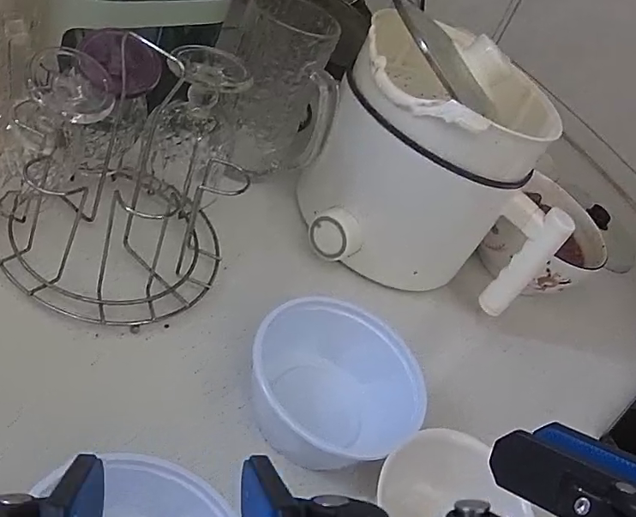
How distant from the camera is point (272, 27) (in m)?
0.476

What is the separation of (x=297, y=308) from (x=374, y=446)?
0.103 metres

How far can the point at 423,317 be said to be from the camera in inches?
21.12

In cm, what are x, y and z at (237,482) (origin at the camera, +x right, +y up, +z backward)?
(-4.5, -13.1, -36.0)

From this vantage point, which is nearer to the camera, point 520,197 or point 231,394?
point 231,394

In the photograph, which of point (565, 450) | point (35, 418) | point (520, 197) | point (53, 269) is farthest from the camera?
point (520, 197)

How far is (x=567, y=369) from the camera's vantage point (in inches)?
22.75

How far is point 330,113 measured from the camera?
1.631ft

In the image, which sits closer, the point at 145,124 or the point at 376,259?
the point at 145,124

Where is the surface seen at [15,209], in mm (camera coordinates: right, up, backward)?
(-218, 39, -431)

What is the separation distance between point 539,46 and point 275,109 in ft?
2.325

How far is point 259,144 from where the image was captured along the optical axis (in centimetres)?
53.9

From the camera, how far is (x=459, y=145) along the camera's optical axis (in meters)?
0.440

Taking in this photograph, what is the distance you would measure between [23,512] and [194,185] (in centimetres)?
45.0

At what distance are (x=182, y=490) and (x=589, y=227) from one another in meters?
0.521

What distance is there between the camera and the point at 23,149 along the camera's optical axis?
1.207 ft

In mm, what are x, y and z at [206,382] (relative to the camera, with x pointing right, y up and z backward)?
(-71, -79, -401)

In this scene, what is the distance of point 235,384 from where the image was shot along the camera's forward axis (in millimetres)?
409

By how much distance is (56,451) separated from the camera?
1.064 feet

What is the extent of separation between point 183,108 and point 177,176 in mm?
50

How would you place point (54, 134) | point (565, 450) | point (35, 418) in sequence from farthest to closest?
point (54, 134) > point (35, 418) > point (565, 450)

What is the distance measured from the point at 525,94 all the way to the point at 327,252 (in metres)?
0.229

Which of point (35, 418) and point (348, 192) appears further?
point (348, 192)
